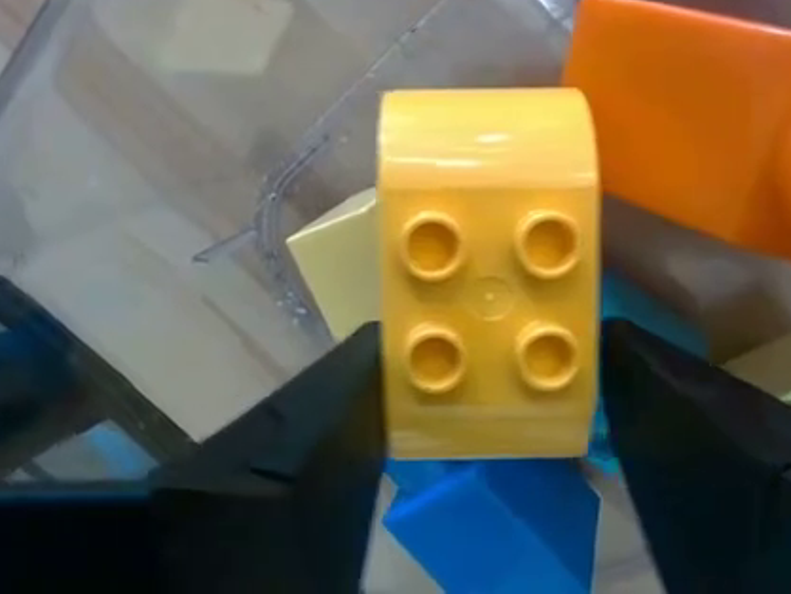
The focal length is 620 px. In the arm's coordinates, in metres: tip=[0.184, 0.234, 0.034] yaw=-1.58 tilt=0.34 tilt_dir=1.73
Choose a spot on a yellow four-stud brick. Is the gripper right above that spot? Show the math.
Yellow four-stud brick: at (486, 298)
Where the gripper would land: (508, 354)
Gap right in the image: about 0.000 m
Gap up in the image: about 0.018 m
Image right, in the arm's axes = (cos(yaw), sin(yaw)) = (cos(-1.58), sin(-1.58)) = (-0.009, -1.000)
Image up, in the arm's axes = (-sin(yaw), cos(yaw)) = (1.000, -0.009)
Move = gap right * image right + gap up * image up = 0.000 * (-0.009, -1.000) + 0.018 * (1.000, -0.009) = (0.018, 0.000) m
Goal = tip + move = (0.184, 0.234) + (0.018, 0.000) = (0.202, 0.234) m
Length of the move = sqrt(0.018^2 + 0.000^2) = 0.018 m
Lined up (within 0.02 m)? 0.018 < 0.02, so yes
